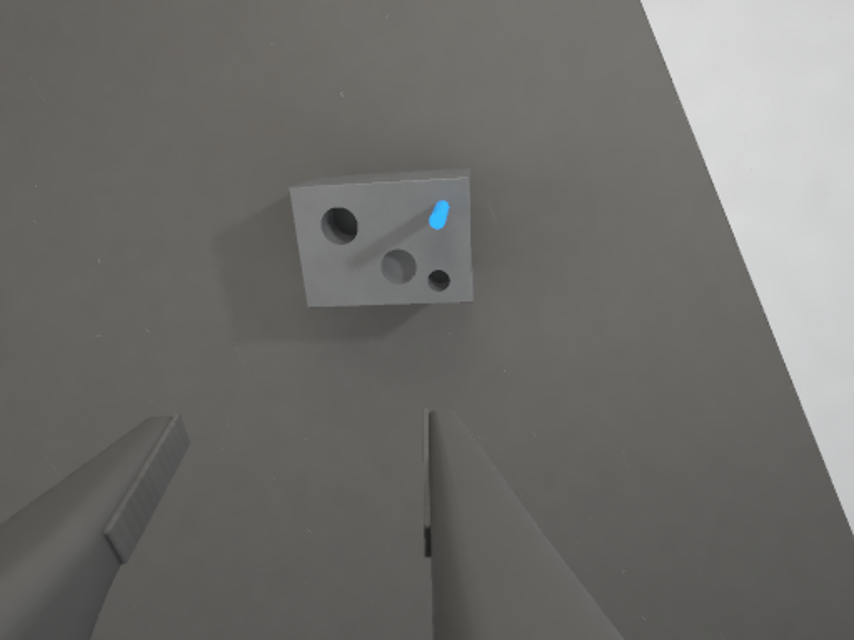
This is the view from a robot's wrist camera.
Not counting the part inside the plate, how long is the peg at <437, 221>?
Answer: 4.6 cm
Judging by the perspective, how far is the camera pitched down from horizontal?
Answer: 68 deg
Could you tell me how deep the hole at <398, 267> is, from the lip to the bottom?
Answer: 0.9 cm
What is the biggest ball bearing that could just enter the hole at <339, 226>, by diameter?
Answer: 2.4 cm
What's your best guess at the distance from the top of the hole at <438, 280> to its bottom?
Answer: 1.9 cm
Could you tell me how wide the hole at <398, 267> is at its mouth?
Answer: 2.3 cm
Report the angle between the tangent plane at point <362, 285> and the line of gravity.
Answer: 90 deg
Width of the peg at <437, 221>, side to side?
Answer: 0.8 cm
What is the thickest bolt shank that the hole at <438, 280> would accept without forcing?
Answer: 1.4 cm
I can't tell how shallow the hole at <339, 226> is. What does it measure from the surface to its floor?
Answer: 3.1 cm
